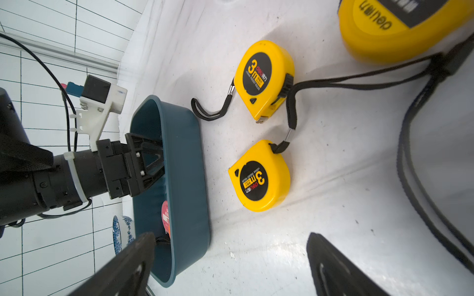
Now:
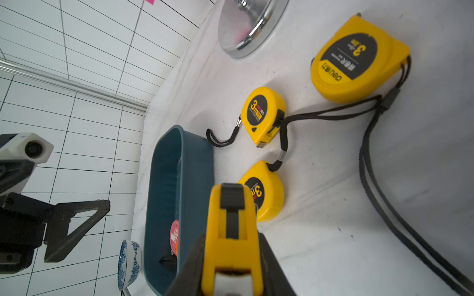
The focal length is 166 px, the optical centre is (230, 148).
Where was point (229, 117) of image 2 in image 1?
[218, 81]
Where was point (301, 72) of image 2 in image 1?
[317, 17]
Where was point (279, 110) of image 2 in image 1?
[287, 75]
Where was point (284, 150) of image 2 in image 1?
[293, 128]
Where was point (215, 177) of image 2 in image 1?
[206, 155]
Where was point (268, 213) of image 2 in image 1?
[272, 203]
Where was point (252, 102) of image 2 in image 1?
[249, 62]
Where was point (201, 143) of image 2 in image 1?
[185, 117]
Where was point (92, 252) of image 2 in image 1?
[84, 227]
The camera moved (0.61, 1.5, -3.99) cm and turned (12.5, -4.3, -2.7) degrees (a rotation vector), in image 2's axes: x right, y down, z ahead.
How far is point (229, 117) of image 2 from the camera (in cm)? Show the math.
Same point in image 1: (218, 81)
Lens distortion: small, but non-square pixels can throw off triangulation
Depth by eye ~ 28.5 cm
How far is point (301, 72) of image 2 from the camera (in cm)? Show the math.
Same point in image 1: (317, 17)
Lens distortion: small, but non-square pixels can throw off triangulation
Depth by eye ~ 19.1 cm
